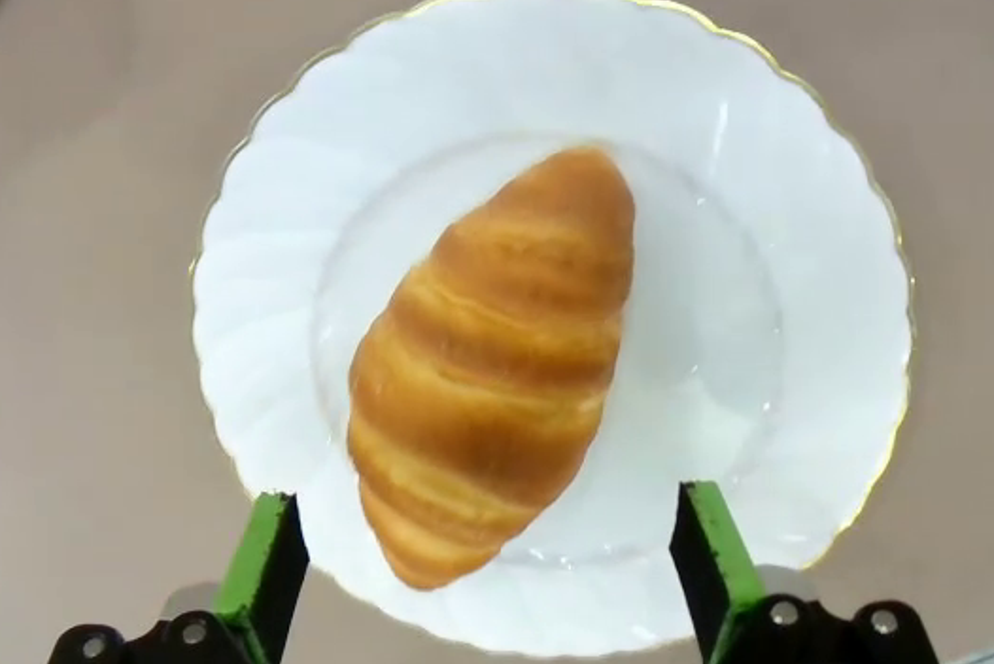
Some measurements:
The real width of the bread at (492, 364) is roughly 6.5 centimeters.
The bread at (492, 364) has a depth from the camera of 16.2 centimeters.
